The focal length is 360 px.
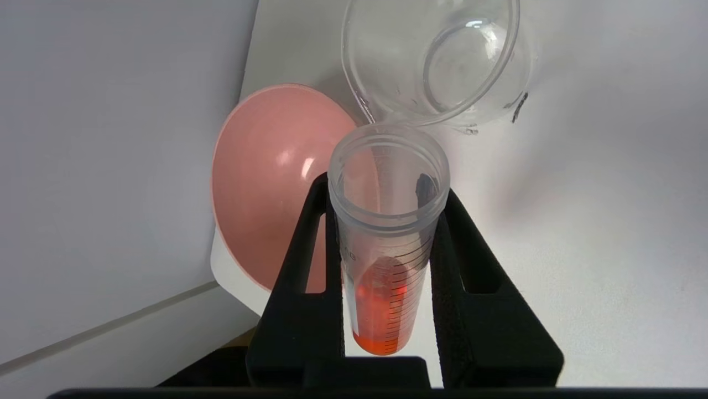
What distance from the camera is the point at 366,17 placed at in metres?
0.277

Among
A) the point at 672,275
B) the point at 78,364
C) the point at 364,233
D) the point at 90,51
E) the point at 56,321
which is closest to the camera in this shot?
the point at 364,233

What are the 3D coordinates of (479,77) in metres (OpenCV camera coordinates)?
(0.088, -0.081, 0.242)

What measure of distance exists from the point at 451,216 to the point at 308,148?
0.207m

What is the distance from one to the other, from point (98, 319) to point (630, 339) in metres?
0.416

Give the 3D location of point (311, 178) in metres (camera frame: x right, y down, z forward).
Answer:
(-0.033, -0.016, 0.309)

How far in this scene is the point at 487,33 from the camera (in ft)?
0.777

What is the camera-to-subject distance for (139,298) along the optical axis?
1.147 ft

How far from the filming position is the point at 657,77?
198 mm

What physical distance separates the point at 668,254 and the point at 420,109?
17.5 cm

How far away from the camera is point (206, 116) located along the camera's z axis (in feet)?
1.089

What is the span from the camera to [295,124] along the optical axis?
27.9 centimetres

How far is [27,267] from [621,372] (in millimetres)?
413

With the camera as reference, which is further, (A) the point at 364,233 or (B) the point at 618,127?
(B) the point at 618,127

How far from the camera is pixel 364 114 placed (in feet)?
0.949

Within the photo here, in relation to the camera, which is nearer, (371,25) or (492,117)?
(492,117)

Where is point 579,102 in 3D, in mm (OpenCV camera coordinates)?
(141, -58, 218)

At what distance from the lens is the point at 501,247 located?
25.3cm

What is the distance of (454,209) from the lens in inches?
4.21

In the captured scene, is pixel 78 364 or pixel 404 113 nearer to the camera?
pixel 404 113

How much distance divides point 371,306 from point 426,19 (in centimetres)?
21.4

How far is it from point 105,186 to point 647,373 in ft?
1.311

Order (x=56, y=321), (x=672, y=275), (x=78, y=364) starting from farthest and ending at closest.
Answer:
(x=78, y=364)
(x=56, y=321)
(x=672, y=275)
